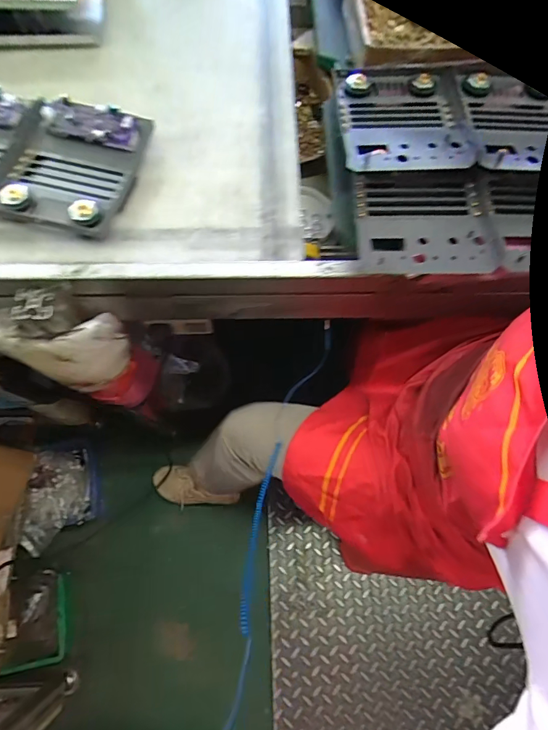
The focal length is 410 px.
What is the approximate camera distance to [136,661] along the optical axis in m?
0.97

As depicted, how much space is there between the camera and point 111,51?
61.2cm

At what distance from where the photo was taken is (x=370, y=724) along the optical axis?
944mm

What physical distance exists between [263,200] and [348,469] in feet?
1.27

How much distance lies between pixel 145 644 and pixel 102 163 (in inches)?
41.07

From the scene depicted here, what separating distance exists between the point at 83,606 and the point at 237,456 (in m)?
0.63

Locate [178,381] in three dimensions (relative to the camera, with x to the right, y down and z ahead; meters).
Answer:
(-0.248, 0.041, 1.063)

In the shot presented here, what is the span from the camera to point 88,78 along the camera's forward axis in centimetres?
60.5

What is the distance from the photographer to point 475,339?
57.3 centimetres

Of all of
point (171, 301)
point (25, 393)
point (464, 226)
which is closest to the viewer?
point (464, 226)

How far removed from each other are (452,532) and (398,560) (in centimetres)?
9.5

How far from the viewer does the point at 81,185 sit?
0.51 metres

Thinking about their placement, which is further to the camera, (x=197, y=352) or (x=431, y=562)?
(x=197, y=352)

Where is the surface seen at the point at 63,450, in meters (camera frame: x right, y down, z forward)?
(-0.566, 0.228, 1.096)

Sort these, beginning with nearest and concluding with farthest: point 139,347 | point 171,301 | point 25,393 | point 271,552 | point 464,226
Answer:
point 464,226, point 171,301, point 25,393, point 139,347, point 271,552

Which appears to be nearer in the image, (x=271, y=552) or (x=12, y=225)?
(x=12, y=225)

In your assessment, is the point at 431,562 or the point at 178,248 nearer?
the point at 178,248

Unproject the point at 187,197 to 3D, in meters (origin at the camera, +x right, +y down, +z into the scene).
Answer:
(-0.108, -0.210, 0.513)

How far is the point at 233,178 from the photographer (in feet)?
1.72

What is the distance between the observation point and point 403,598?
1.03 metres

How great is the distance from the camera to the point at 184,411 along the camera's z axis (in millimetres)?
1126

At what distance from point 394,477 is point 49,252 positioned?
0.52 meters

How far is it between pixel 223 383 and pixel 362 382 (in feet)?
1.66
